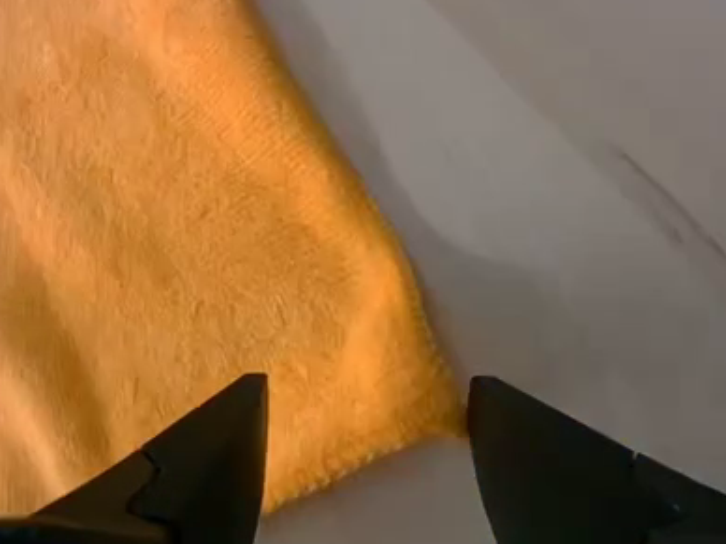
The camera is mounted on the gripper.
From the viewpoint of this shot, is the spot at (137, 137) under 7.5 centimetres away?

no

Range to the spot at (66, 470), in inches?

Roughly 6.0 inches from the viewpoint.

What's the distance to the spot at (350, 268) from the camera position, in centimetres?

14.7 centimetres.

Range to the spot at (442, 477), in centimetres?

13.0 centimetres or so.

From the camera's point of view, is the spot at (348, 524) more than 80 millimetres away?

yes

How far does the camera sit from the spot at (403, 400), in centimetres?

It's 13.5 centimetres away.

